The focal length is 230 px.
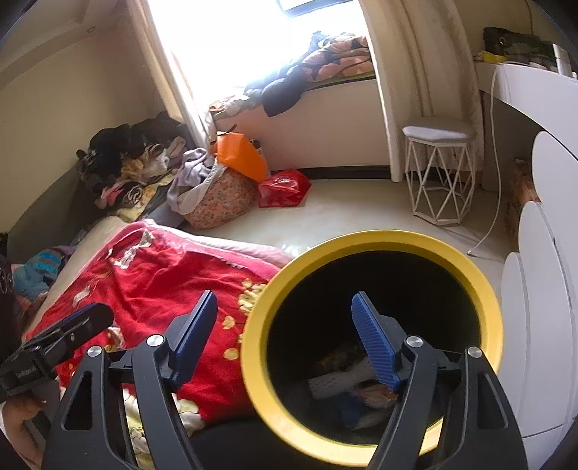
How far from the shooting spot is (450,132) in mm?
662

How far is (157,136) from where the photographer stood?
4.984ft

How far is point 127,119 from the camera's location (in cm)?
184.4

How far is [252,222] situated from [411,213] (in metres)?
0.957

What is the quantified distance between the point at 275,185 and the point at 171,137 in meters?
1.033

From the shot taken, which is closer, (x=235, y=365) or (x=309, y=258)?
(x=235, y=365)

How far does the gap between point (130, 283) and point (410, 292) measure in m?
0.517

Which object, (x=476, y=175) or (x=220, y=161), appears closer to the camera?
(x=476, y=175)

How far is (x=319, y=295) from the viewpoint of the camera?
29.7 cm

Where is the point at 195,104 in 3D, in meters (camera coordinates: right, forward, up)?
(-0.755, 1.528, 1.068)

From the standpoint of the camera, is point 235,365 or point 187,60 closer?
point 235,365

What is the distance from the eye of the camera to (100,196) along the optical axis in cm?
128.3

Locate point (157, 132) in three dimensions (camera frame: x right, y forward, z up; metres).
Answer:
(-1.088, 1.524, 0.850)

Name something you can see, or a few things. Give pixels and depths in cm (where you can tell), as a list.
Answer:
- white wire stool (439, 178)
- red floral blanket (156, 274): 38.8 cm

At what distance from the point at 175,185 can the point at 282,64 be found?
43.43 inches

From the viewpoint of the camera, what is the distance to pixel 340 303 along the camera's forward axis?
1.037 ft

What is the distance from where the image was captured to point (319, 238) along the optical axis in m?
1.148

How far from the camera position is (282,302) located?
264mm
